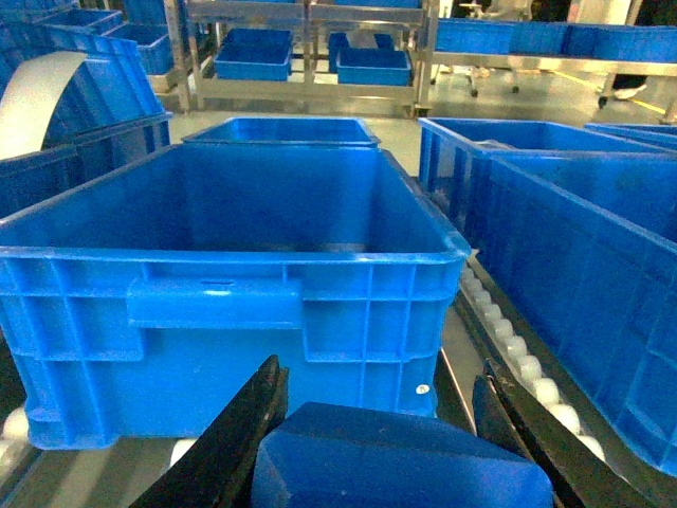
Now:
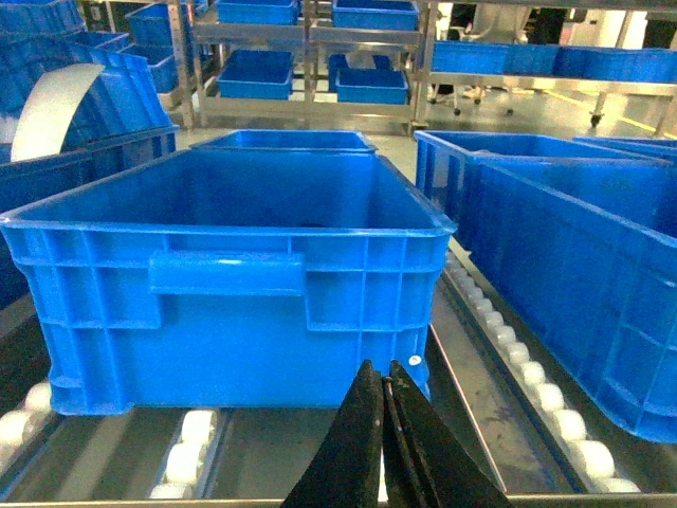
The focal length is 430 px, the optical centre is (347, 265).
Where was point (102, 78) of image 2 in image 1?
[87, 65]
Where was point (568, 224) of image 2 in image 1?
[588, 235]
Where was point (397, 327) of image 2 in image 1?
[403, 357]
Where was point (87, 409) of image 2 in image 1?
[67, 442]
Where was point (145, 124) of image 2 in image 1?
[136, 113]
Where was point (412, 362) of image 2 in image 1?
[419, 391]
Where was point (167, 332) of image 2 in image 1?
[151, 363]
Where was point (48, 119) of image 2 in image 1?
[27, 112]
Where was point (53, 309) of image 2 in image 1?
[24, 341]
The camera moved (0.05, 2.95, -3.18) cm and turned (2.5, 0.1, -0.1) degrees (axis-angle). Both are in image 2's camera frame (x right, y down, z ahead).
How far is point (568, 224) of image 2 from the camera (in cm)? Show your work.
Same point in image 1: (588, 235)
Lens distortion: small
Without the rotation = (588, 235) rotated by (-2.5, -0.1, 0.1) degrees = (587, 254)
Shift in y = 254 - 224 = 30 px
Pixels from centre = 254 - 265 = -11 px
Depth = (focal length * move down - pixels from centre * move ahead) / shift = (430 * 2.95 - (-11) * (-3.18)) / 30 = (1268.5 - 34.98) / 30 = 1233.52 / 30 = 41.1 cm
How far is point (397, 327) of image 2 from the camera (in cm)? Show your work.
Same point in image 1: (403, 357)
Lens distortion: small
Without the rotation = (403, 357) rotated by (-2.5, -0.1, 0.1) degrees = (403, 377)
Shift in y = 377 - 327 = 50 px
Pixels from centre = 377 - 265 = 112 px
Depth = (focal length * move down - pixels from centre * move ahead) / shift = (430 * 2.95 - 112 * (-3.18)) / 50 = (1268.5 - (-356.16)) / 50 = 1624.66 / 50 = 32.5 cm
